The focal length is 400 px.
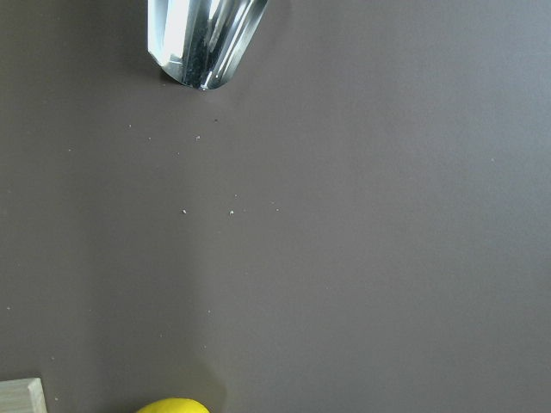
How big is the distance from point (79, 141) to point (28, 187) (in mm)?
58

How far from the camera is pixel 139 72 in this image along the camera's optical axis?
0.328 meters

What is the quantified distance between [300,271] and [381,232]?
7.7 cm

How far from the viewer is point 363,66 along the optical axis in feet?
1.077

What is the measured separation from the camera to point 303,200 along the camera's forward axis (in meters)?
0.337

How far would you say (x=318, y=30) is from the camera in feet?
1.068

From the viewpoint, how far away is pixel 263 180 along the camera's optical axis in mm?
335

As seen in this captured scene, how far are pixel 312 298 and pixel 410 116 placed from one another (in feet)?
0.572

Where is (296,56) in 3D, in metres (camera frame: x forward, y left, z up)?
(0.327, -0.016, 0.122)

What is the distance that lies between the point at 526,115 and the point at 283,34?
0.214m

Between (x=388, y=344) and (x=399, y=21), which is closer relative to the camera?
(x=399, y=21)

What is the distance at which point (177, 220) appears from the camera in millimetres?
338

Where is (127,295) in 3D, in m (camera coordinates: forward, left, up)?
(0.343, 0.128, -0.078)

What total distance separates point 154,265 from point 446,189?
25.7 cm

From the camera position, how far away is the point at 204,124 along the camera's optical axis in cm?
33.1

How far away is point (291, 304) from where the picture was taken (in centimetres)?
34.5

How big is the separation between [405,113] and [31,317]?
14.35 inches

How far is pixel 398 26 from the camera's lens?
0.326m

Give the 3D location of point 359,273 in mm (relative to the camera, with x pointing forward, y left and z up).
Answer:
(343, -71, -59)
